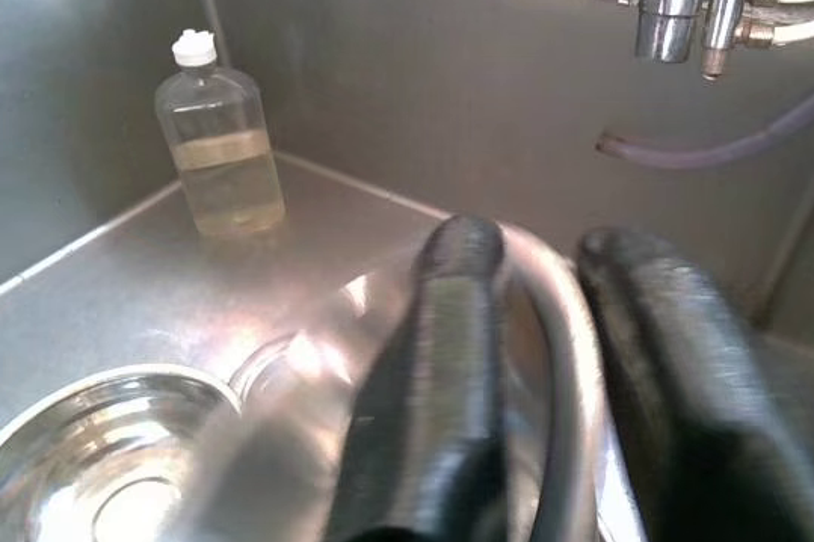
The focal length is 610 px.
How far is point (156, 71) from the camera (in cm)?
50.3
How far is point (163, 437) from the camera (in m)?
0.359
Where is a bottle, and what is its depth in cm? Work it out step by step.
Position in the image: (209, 104)
Edges: (191, 30), (237, 234)
Apparent size = √((237 − 191)² + (234 − 30)²) = 209 px
Actual size ≈ 16.4 cm
Depth = focal length × actual size ÷ apparent size = 610 × 16.4 ÷ 209 = 47.9 cm
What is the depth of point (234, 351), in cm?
42.6
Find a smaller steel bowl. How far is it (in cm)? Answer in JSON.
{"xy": [95, 461], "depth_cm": 34.6}
